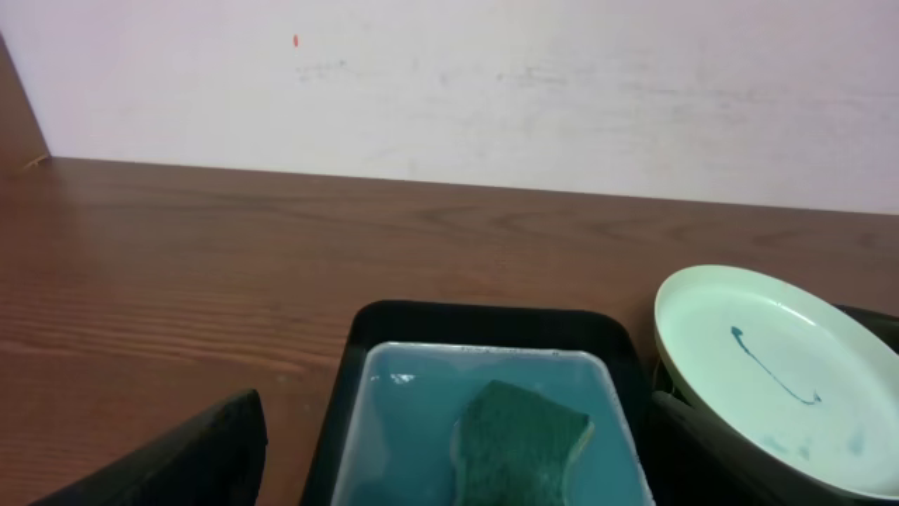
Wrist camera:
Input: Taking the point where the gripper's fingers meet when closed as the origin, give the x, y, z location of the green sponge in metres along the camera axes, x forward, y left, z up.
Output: 0.155, -0.040, -0.066
